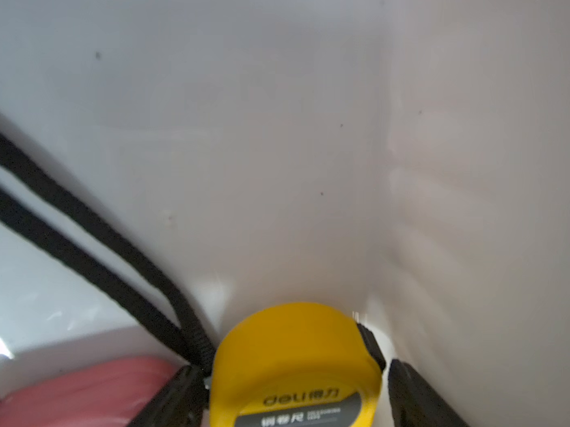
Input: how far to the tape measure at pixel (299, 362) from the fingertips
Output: 23 mm
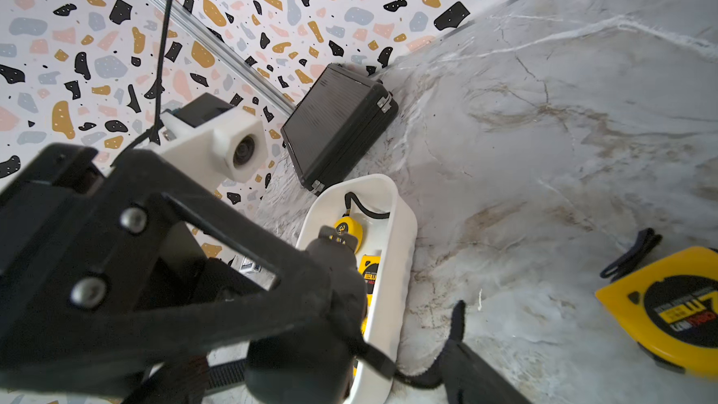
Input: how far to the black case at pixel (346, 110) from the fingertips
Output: 424 mm
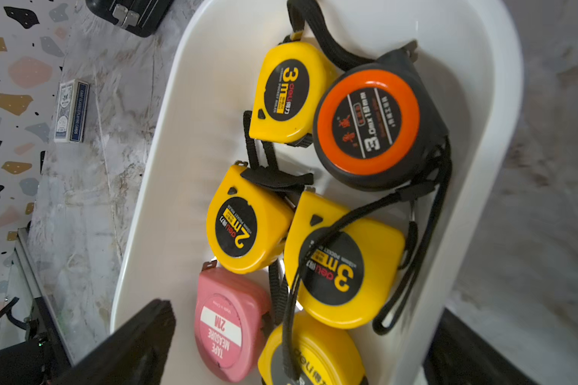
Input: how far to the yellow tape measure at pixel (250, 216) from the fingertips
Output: 66 mm
